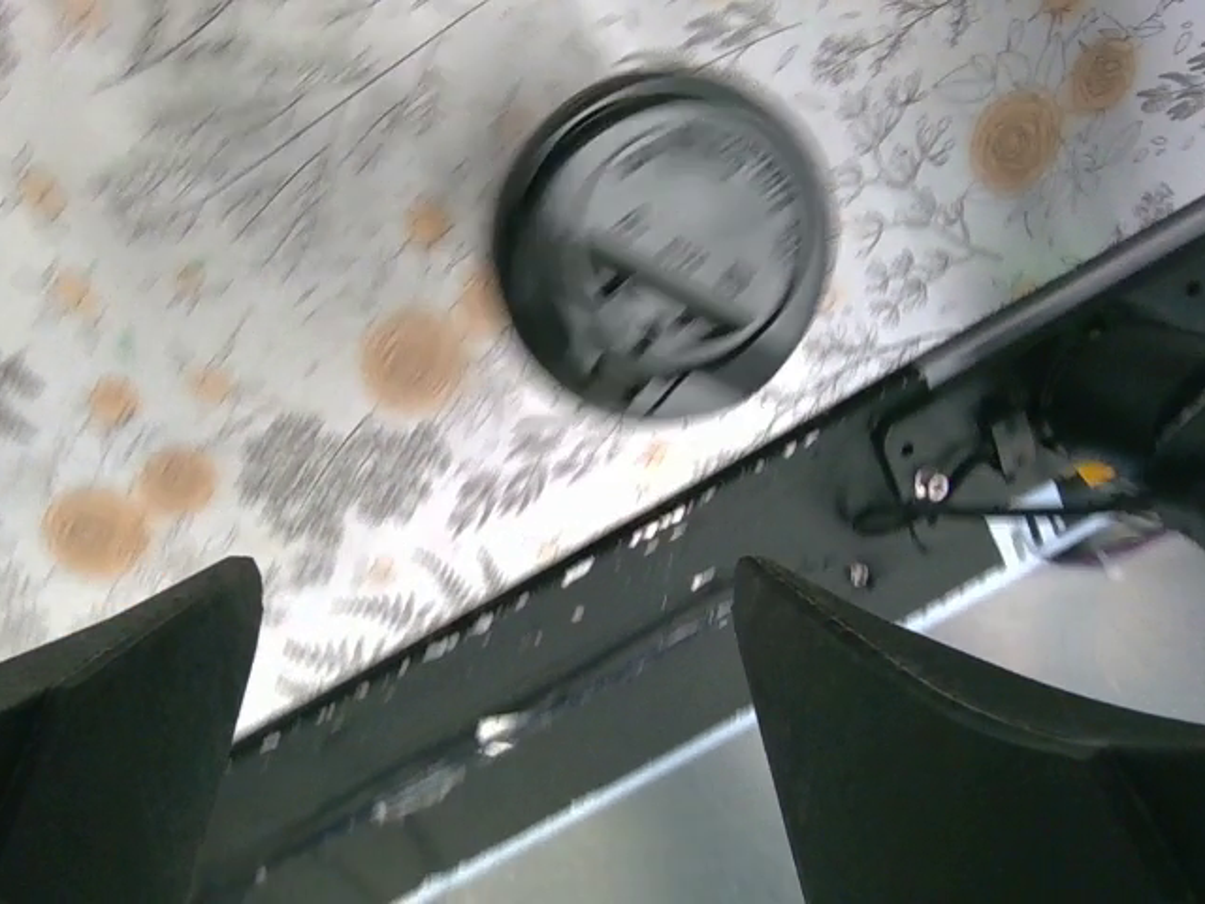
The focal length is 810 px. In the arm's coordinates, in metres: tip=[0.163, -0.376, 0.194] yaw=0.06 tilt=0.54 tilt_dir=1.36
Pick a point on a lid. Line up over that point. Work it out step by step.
Lid: pixel (659, 243)
Going straight down, the gripper lands at: (432, 347)
Offset right in the picture ≈ 0.048 m
Offset up in the picture ≈ 0.050 m
Picture right, in the arm's axes = (cos(yaw), sin(yaw)) = (cos(0.06), sin(0.06)) = (0.998, 0.060)
Picture up, in the arm's axes = (-sin(yaw), cos(yaw)) = (-0.060, 0.998)
Move = offset right × picture right + offset up × picture up = 0.048 × (0.998, 0.060) + 0.050 × (-0.060, 0.998) = (0.045, 0.053) m
New position = tip + move = (0.163, -0.376) + (0.045, 0.053) = (0.208, -0.323) m
Distance to move = √(0.045² + 0.053²) = 0.070 m
Already lined up (within 0.02 m)? 0.070 ≥ 0.02, so no
